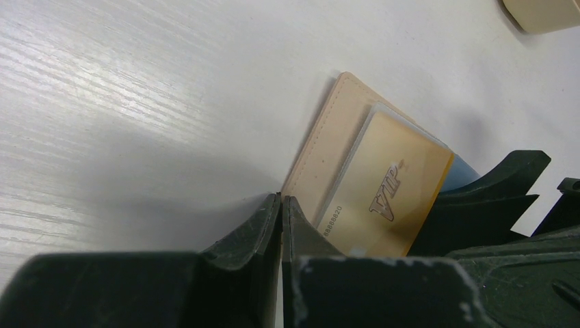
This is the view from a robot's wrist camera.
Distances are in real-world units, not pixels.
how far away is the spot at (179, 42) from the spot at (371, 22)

11.4 cm

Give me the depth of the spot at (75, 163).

10.9 cm

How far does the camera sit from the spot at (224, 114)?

13.7 cm

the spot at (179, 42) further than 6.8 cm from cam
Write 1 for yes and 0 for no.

1

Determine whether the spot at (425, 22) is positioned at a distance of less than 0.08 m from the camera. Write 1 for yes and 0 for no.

0

